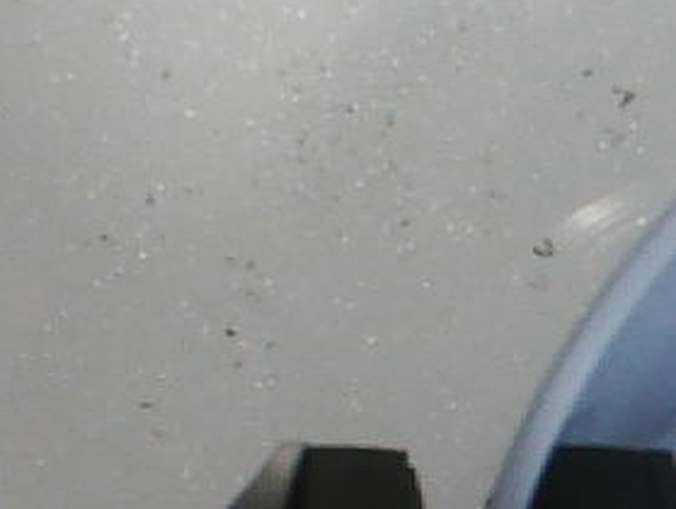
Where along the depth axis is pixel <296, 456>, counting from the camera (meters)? Pixel <296, 456> sits about 0.111 m away.
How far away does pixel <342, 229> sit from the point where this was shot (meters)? Roughly 0.156 m.
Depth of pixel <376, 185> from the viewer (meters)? Pixel <376, 185> sits about 0.157 m away.
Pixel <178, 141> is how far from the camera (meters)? Depth: 0.158 m.
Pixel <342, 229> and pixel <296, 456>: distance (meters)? Roughly 0.050 m.
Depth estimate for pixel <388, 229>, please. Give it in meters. Looks like 0.156 m.
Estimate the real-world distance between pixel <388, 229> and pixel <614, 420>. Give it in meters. My estimate is 0.040 m.
